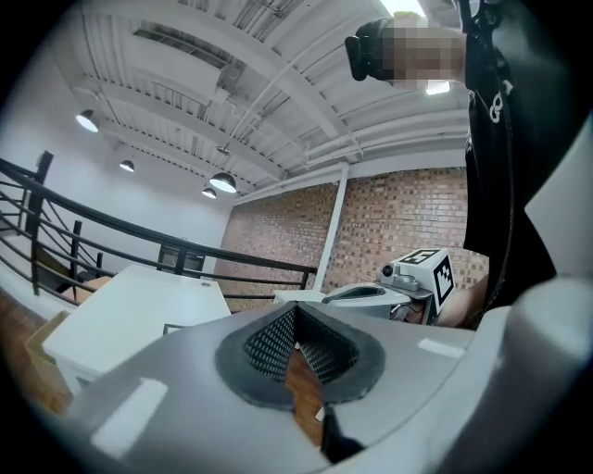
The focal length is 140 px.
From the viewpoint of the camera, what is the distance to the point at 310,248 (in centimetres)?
210.7

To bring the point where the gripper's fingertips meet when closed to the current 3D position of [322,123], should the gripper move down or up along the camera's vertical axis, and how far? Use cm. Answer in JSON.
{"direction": "up", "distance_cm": 138.1}

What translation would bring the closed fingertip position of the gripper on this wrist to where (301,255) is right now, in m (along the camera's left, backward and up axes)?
(-0.098, -2.095, -0.302)

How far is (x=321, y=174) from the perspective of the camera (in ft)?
7.638

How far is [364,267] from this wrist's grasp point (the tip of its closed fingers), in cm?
158.0

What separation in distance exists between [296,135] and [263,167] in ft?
3.597

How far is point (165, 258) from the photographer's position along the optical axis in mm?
4481

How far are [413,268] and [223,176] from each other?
2563 mm

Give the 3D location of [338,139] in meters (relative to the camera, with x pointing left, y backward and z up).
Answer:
(-0.545, -1.504, 1.182)

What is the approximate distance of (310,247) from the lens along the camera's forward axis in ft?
6.934

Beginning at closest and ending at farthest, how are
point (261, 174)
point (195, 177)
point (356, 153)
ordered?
1. point (356, 153)
2. point (261, 174)
3. point (195, 177)

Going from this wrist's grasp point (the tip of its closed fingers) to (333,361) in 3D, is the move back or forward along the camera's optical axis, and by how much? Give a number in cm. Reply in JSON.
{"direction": "back", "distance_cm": 4.6}

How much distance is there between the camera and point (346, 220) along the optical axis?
70.08 inches

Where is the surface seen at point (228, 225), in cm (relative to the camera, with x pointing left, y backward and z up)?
(292.6, -579.2, 37.0)

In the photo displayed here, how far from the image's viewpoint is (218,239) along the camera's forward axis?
5.283 m

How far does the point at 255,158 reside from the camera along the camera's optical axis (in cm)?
270.8

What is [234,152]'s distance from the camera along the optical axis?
7.947 ft

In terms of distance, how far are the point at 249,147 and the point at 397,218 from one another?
293.9cm

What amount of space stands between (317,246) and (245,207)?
368.2 centimetres

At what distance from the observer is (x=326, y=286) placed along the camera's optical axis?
1.718 metres

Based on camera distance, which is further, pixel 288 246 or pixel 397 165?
pixel 288 246

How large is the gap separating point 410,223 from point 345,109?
1589 mm

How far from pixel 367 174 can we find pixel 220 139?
2656 mm

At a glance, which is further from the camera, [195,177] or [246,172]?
[195,177]

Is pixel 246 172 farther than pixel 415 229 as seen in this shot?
Yes

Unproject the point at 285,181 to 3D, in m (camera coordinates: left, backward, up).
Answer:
(0.195, -2.886, 1.118)

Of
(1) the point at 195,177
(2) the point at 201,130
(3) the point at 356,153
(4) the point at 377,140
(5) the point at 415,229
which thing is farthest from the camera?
(1) the point at 195,177
